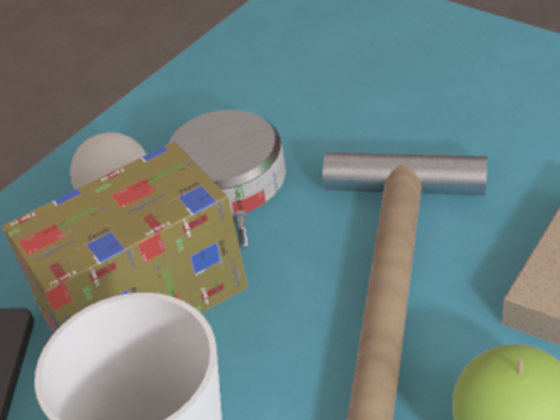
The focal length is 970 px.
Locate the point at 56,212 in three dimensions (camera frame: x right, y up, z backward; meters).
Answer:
(-0.134, -0.002, -0.581)

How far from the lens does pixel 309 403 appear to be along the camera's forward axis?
1.832 feet

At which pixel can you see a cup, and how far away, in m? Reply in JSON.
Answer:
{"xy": [133, 390], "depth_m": 0.524}

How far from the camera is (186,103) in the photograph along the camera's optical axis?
0.78 metres

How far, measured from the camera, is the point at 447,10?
832 millimetres

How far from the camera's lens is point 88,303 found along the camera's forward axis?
1.831 feet

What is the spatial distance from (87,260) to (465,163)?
0.861 ft

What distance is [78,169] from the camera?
66.6 centimetres

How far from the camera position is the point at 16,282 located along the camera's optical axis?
2.163 feet

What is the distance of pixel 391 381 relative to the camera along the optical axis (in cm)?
53.8

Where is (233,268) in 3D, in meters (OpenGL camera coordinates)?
(-0.029, -0.037, -0.611)

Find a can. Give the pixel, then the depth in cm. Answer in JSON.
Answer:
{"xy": [236, 155], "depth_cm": 67.3}

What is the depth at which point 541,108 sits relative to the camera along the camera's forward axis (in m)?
0.72
